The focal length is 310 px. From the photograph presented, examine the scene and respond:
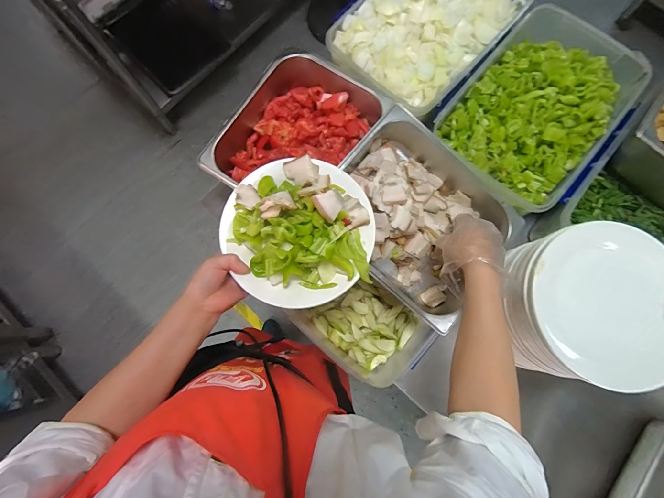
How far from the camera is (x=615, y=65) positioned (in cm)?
70.1

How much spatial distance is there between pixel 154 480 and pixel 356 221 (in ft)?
1.202

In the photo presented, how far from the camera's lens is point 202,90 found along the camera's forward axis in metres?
2.317

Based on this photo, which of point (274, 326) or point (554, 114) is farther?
point (274, 326)

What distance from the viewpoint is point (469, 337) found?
0.424m

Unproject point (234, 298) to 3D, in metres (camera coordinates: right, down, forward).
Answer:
(-0.148, 0.076, 0.477)

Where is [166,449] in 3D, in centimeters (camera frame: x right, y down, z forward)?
(-13.2, 15.9, 24.5)

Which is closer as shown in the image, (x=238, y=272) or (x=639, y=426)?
(x=238, y=272)

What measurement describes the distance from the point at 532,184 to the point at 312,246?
523mm

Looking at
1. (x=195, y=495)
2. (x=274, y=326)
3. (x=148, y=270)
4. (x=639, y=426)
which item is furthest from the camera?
(x=148, y=270)

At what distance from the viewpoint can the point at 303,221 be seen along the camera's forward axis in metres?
0.441

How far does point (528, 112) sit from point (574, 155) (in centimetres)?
12.7

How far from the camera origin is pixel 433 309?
59.2 centimetres

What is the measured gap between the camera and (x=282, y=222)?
1.463ft

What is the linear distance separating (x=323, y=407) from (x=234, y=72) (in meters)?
2.600

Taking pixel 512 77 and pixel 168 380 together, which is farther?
pixel 512 77

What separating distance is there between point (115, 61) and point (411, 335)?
2.604 metres

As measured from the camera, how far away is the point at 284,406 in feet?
1.125

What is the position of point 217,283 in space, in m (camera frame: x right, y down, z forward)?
(-0.166, 0.051, 0.454)

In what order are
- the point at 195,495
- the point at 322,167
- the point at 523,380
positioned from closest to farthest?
1. the point at 195,495
2. the point at 322,167
3. the point at 523,380

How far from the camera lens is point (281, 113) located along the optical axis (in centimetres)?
73.0

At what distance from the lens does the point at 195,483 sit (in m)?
0.226

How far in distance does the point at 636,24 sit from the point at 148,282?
137.63 inches
